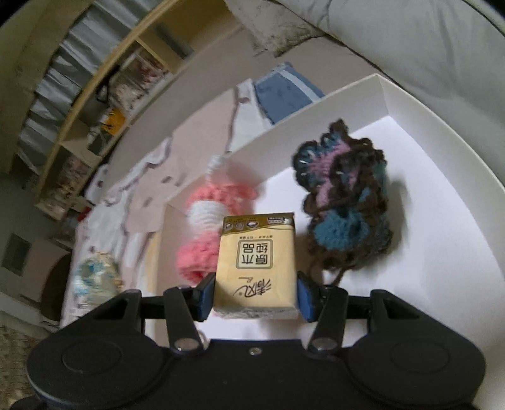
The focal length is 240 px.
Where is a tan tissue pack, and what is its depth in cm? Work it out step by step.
Pixel: (256, 272)
Opposite edges: (217, 268), (294, 265)
Size in the image = sqrt((294 - 217)^2 + (268 - 265)^2) = 77 px
Real size ≈ 4.5 cm
Depth = focal length * real size / size in the image = 240 * 4.5 / 77 = 14.0 cm
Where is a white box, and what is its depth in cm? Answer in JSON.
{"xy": [444, 264], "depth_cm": 11.8}
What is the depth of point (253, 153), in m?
0.226
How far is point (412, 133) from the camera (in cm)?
16.6
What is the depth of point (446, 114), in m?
0.159
